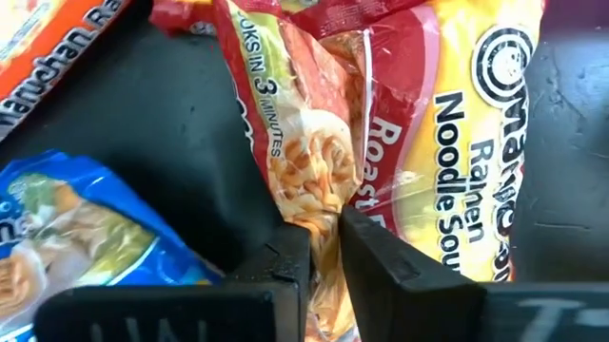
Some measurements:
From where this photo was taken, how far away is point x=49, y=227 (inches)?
4.0
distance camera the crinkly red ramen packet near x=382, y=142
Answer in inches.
4.0
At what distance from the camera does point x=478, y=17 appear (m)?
0.092
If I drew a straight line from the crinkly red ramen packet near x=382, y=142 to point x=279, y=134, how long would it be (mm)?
34
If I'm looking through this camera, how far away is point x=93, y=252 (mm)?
102
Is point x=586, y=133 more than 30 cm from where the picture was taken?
nope
